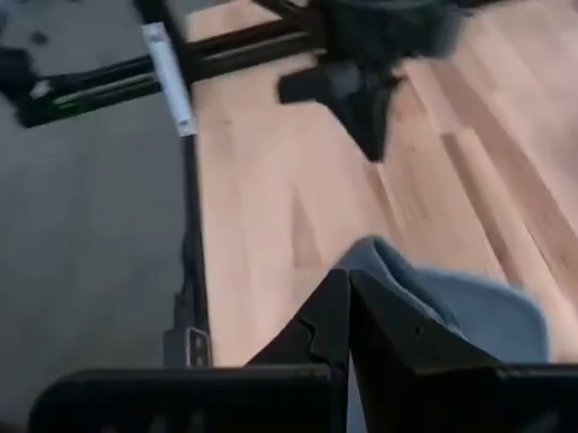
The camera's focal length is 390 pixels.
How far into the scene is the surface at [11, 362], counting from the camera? 53.7 in
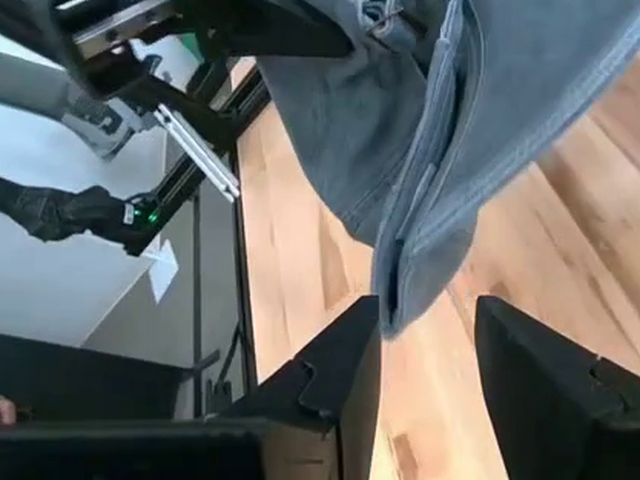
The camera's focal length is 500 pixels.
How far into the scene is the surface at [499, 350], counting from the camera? 3.4 in
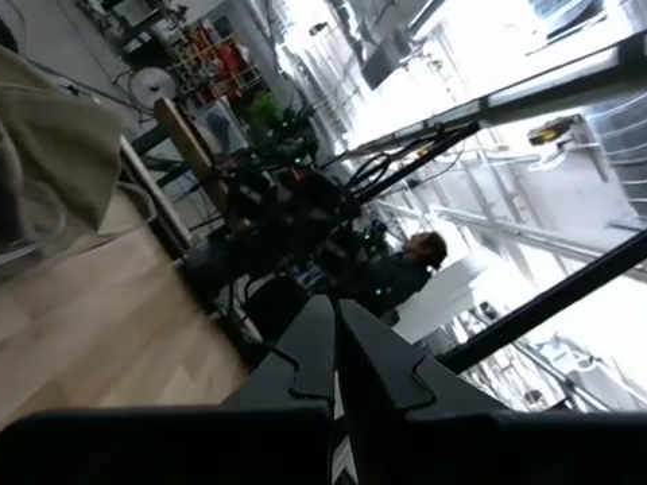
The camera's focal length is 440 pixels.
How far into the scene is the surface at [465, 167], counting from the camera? 189.9 in
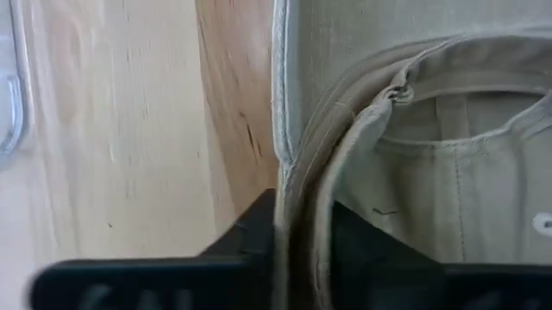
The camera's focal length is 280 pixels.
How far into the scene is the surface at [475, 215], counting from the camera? 5.2 in
